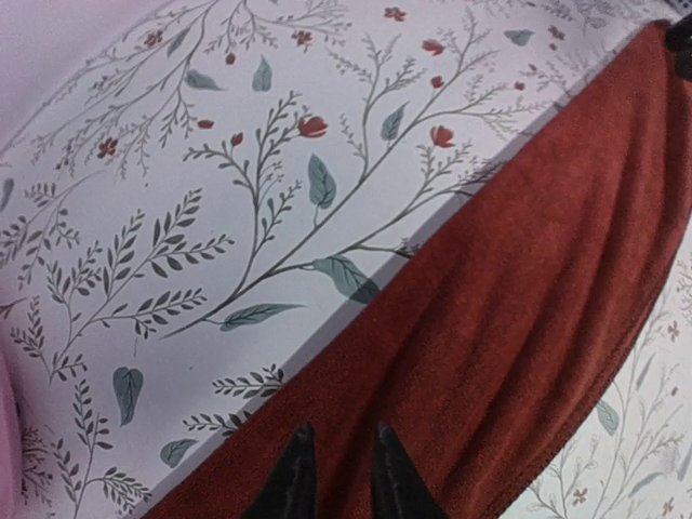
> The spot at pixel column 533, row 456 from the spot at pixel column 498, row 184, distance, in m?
0.147m
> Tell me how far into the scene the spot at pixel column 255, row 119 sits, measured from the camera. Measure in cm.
19.6cm
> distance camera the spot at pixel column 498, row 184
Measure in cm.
19.0cm
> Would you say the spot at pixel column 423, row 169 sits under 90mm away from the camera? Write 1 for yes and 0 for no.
0
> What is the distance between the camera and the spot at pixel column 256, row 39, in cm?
21.1cm
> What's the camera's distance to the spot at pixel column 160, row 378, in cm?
16.1cm
